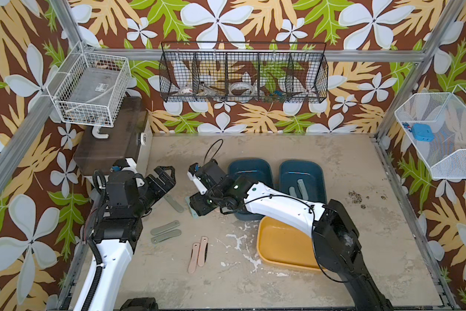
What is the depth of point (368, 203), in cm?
101.2
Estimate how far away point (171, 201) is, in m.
1.02
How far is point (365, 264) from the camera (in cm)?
60.4
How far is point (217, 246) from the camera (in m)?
0.91
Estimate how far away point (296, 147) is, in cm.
119.1
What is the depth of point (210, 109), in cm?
116.5
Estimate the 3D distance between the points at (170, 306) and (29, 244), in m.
0.41
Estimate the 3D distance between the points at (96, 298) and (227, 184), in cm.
36.2
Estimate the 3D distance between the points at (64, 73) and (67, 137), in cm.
19.9
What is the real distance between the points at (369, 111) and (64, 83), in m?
1.15
